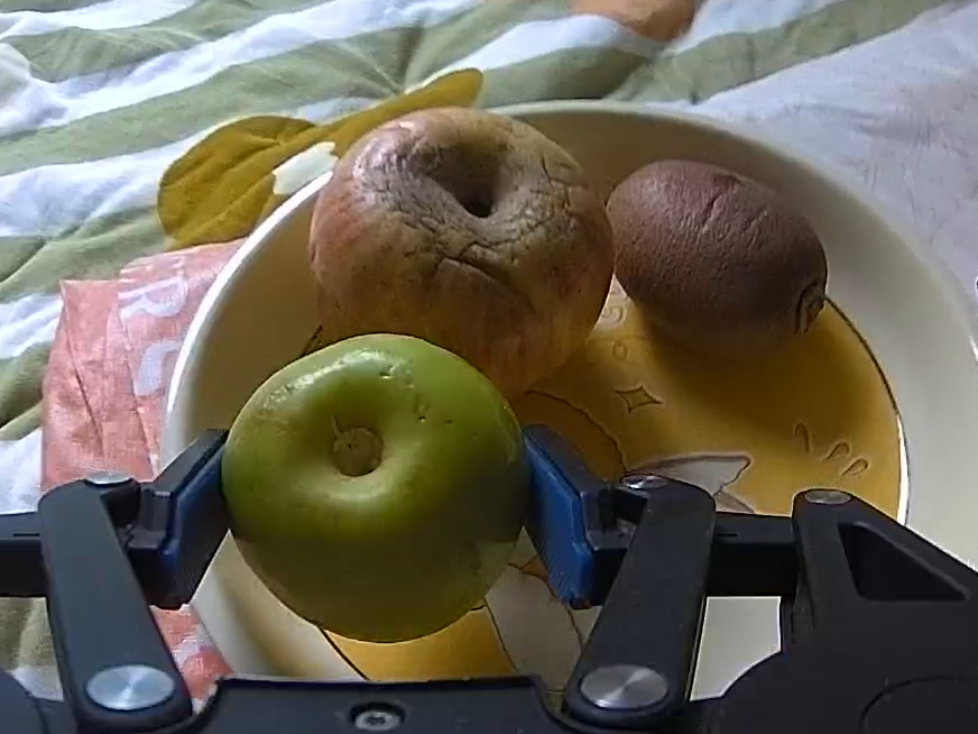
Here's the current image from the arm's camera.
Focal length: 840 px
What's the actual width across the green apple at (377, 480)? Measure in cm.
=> 4.5 cm
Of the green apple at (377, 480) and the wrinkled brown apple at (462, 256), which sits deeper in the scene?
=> the wrinkled brown apple
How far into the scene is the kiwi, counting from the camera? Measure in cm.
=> 19.2 cm
